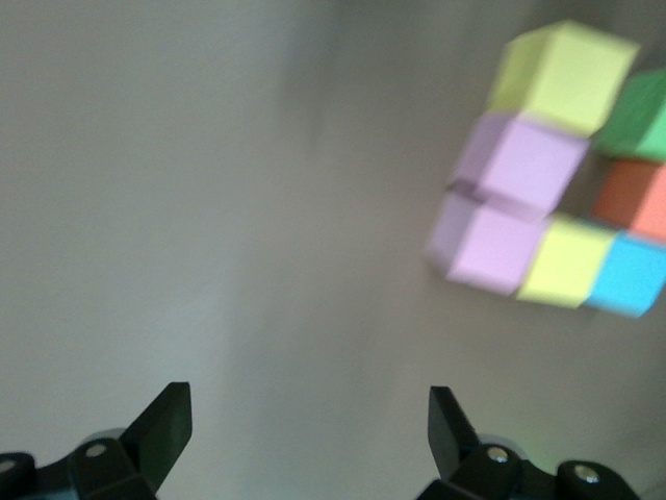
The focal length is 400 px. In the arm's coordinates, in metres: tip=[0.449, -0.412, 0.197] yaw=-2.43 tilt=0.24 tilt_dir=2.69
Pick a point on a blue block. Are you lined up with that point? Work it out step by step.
Blue block: at (632, 273)
Spot straight below the gripper: (301, 254)
Gap right in the image: about 0.277 m
Gap up in the image: about -0.014 m
Image right, in the arm's axes = (cos(yaw), sin(yaw)) = (cos(-2.43), sin(-2.43)) = (-0.757, -0.653)
Image up, in the arm's axes = (-sin(yaw), cos(yaw)) = (0.653, -0.757)
Move = gap right * image right + gap up * image up = 0.277 * (-0.757, -0.653) + (-0.014) * (0.653, -0.757) = (-0.219, -0.170) m
Target = tip + move = (0.449, -0.412) + (-0.219, -0.170) = (0.230, -0.582) m
Distance to move = sqrt((-0.219)^2 + (-0.170)^2) = 0.277 m
Lined up (within 0.02 m)? 0.277 >= 0.02, so no
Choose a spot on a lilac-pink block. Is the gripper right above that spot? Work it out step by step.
Lilac-pink block: at (482, 247)
Spot straight below the gripper: (301, 254)
Gap right in the image: about 0.140 m
Gap up in the image: about 0.017 m
Image right, in the arm's axes = (cos(yaw), sin(yaw)) = (cos(-2.43), sin(-2.43)) = (-0.757, -0.653)
Image up, in the arm's axes = (-sin(yaw), cos(yaw)) = (0.653, -0.757)
Move = gap right * image right + gap up * image up = 0.140 * (-0.757, -0.653) + 0.017 * (0.653, -0.757) = (-0.095, -0.104) m
Target = tip + move = (0.449, -0.412) + (-0.095, -0.104) = (0.354, -0.516) m
Distance to move = sqrt((-0.095)^2 + (-0.104)^2) = 0.141 m
Lined up (within 0.02 m)? 0.141 >= 0.02, so no
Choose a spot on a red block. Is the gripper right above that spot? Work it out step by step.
Red block: at (630, 202)
Spot straight below the gripper: (301, 254)
Gap right in the image: about 0.273 m
Gap up in the image: about 0.044 m
Image right, in the arm's axes = (cos(yaw), sin(yaw)) = (cos(-2.43), sin(-2.43)) = (-0.757, -0.653)
Image up, in the arm's axes = (-sin(yaw), cos(yaw)) = (0.653, -0.757)
Move = gap right * image right + gap up * image up = 0.273 * (-0.757, -0.653) + 0.044 * (0.653, -0.757) = (-0.178, -0.212) m
Target = tip + move = (0.449, -0.412) + (-0.178, -0.212) = (0.271, -0.624) m
Distance to move = sqrt((-0.178)^2 + (-0.212)^2) = 0.277 m
Lined up (within 0.02 m)? 0.277 >= 0.02, so no
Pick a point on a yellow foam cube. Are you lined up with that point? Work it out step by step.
Yellow foam cube: at (563, 70)
Spot straight below the gripper: (301, 254)
Gap right in the image: about 0.185 m
Gap up in the image: about 0.143 m
Image right, in the arm's axes = (cos(yaw), sin(yaw)) = (cos(-2.43), sin(-2.43)) = (-0.757, -0.653)
Image up, in the arm's axes = (-sin(yaw), cos(yaw)) = (0.653, -0.757)
Move = gap right * image right + gap up * image up = 0.185 * (-0.757, -0.653) + 0.143 * (0.653, -0.757) = (-0.047, -0.229) m
Target = tip + move = (0.449, -0.412) + (-0.047, -0.229) = (0.402, -0.641) m
Distance to move = sqrt((-0.047)^2 + (-0.229)^2) = 0.234 m
Lined up (within 0.02 m)? 0.234 >= 0.02, so no
